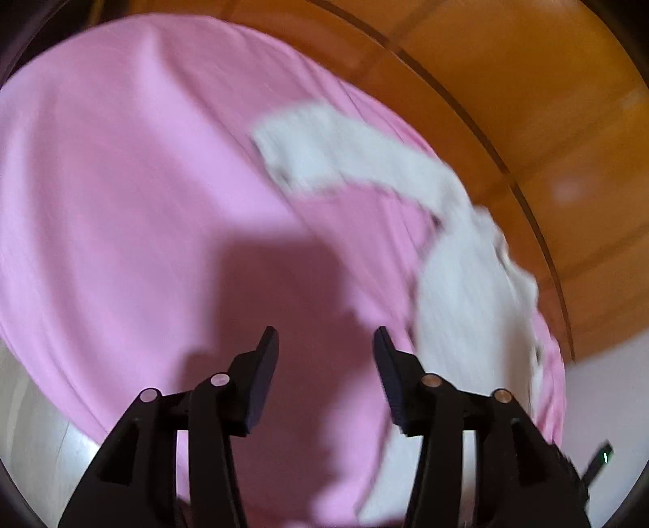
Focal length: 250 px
Which one is closer to the lens, the spot at pixel (x=319, y=96) or the spot at pixel (x=158, y=404), in this image?
A. the spot at pixel (x=158, y=404) B. the spot at pixel (x=319, y=96)
A

Find the distance between the spot at pixel (x=319, y=96) and the spot at pixel (x=175, y=117).
A. 49.2 cm B. 103.6 cm C. 23.4 cm
C

Could you tell me how far apart the spot at pixel (x=142, y=293) and the spot at pixel (x=130, y=308) really are?
1.2 cm

